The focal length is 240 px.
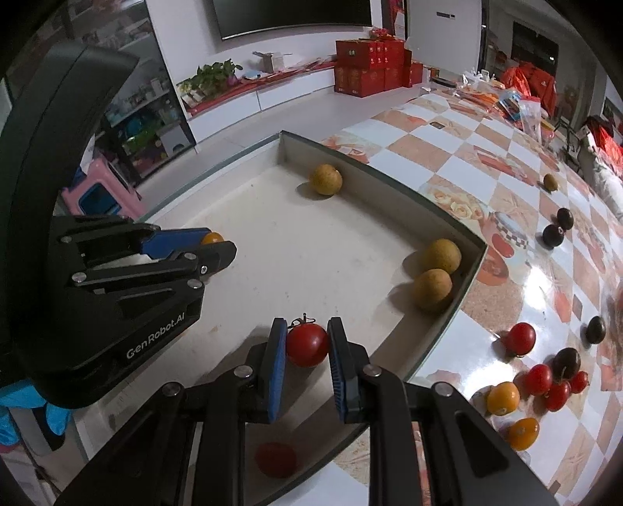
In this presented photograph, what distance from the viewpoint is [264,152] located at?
0.686 ft

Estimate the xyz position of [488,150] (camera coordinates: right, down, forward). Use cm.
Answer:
(25.8, -16.3, 23.4)

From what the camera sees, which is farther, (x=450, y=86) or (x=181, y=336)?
(x=450, y=86)

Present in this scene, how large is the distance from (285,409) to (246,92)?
1794mm

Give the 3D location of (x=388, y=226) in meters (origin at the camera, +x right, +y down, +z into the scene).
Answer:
(0.062, -0.030, 0.170)

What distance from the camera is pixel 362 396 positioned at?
2.68 inches

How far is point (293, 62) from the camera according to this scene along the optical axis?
1.475m

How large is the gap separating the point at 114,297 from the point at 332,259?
0.129m

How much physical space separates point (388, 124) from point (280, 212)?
216 millimetres

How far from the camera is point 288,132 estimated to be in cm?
20.5

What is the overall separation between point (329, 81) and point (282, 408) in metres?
2.338

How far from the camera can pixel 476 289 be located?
0.455 feet

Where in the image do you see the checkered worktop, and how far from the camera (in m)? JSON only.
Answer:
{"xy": [448, 172], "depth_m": 0.209}

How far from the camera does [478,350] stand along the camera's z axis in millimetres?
116

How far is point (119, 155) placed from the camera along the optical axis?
1.005m

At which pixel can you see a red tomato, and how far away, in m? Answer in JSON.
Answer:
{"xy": [307, 343], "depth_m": 0.105}

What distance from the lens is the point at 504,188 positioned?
192 mm

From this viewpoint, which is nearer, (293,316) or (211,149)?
(293,316)

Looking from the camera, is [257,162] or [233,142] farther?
[233,142]
